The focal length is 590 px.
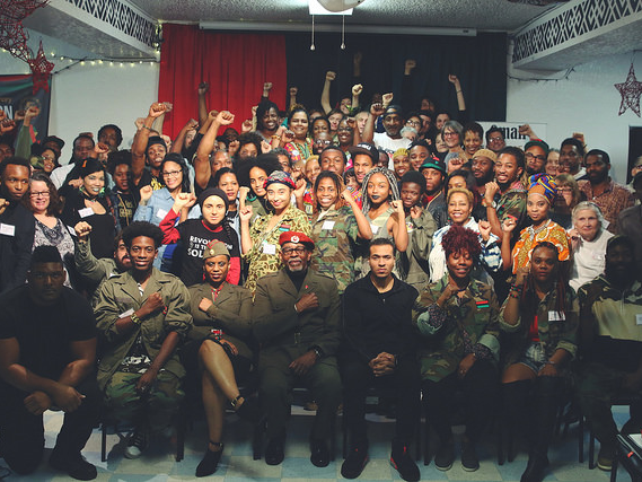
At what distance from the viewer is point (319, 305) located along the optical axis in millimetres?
3389

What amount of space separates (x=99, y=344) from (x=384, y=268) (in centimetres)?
165

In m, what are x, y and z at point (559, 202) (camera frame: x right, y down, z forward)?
(1.67, -0.27, 4.08)

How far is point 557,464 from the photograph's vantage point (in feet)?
10.6

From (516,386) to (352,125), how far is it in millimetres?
3234

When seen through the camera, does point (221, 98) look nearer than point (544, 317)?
No

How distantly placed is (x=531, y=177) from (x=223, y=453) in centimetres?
285

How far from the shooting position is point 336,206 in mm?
3968

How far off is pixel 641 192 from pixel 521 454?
2127mm

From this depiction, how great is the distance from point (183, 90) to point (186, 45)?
581mm

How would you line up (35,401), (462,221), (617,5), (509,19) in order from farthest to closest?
(509,19) → (617,5) → (462,221) → (35,401)

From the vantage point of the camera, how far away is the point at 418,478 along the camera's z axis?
3037mm

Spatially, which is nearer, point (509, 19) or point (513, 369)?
point (513, 369)

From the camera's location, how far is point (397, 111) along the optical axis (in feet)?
19.5

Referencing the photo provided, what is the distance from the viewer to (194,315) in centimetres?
341

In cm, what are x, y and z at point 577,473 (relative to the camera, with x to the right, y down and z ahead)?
(138, 125, 313)

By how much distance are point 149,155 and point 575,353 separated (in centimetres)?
382

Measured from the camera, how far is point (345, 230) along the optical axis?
148 inches

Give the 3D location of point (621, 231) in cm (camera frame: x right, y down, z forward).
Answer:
(220, -7, 427)

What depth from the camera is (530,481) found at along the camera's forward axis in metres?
3.01

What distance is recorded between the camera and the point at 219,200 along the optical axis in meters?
3.84

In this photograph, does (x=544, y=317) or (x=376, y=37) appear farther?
(x=376, y=37)

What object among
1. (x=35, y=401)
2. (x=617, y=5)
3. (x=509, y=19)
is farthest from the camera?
(x=509, y=19)
